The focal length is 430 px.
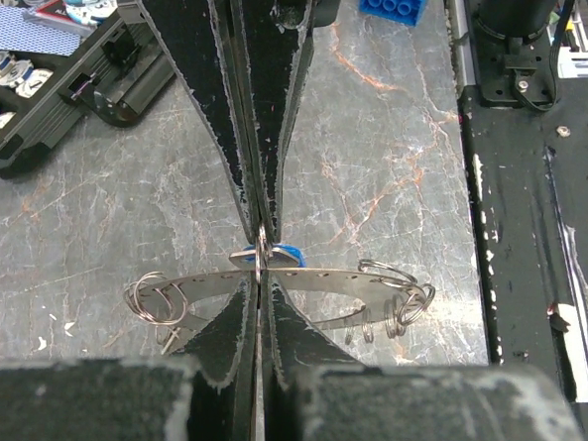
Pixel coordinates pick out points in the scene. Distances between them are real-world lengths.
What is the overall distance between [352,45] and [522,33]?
157mm

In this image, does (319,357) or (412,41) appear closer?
(319,357)

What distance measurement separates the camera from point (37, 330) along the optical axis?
0.340 meters

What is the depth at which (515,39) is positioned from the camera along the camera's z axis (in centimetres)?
42.2

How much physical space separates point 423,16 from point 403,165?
18.6cm

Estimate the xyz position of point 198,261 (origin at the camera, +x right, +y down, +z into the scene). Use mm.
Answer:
(-81, 35, 360)

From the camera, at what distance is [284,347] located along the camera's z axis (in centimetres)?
8.4

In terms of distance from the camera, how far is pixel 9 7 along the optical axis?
402 mm

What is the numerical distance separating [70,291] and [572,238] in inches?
16.30

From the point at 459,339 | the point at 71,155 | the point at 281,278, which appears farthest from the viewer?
the point at 71,155

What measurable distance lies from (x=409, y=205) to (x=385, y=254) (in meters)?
0.050

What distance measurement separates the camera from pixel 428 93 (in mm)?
422

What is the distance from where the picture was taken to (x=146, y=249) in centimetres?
36.6

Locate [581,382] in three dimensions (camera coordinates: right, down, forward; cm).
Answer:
(20.3, 11.4, 31.3)

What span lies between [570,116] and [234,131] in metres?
0.390

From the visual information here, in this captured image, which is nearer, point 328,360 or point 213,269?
point 328,360

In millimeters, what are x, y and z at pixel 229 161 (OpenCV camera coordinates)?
(-19, -18, 127)

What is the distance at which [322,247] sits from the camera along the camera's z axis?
0.361 meters

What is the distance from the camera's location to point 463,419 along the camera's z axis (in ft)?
0.103

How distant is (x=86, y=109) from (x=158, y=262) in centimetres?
17.4

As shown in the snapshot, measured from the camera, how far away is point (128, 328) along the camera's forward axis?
1.110 feet

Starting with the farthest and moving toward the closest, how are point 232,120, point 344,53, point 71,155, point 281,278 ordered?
point 344,53 → point 71,155 → point 281,278 → point 232,120

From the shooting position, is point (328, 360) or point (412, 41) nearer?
point (328, 360)
